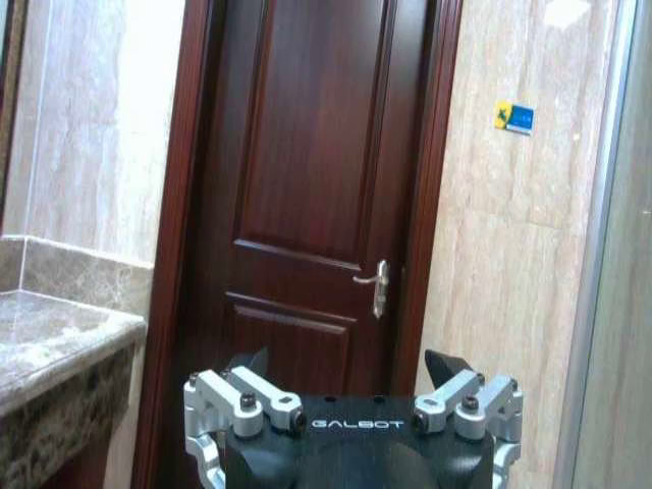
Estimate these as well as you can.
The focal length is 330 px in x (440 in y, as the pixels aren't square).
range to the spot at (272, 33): 111.0 cm
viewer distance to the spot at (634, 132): 104.1 cm
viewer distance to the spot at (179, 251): 98.3 cm
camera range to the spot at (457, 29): 102.7 cm
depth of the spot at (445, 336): 104.2 cm
